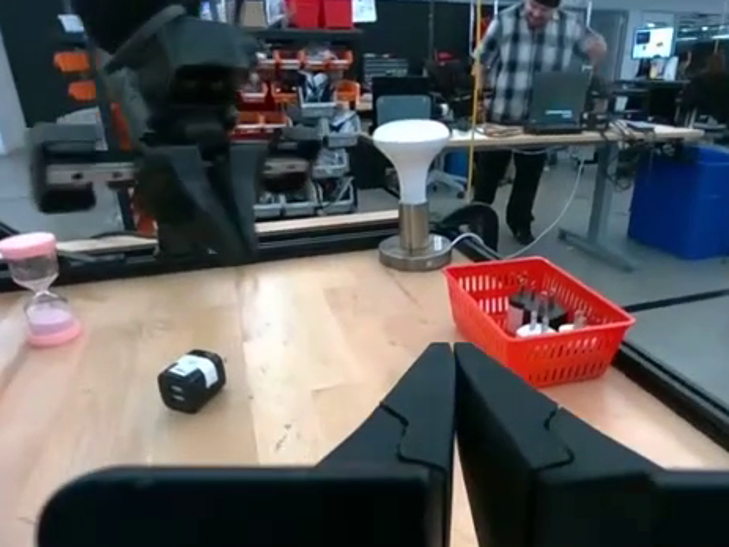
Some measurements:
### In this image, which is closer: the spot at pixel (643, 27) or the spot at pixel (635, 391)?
spot at pixel (635, 391)

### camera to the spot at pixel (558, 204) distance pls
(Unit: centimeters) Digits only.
381

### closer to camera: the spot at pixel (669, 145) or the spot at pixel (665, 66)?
spot at pixel (669, 145)

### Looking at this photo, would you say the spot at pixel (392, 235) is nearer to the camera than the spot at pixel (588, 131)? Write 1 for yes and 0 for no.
1

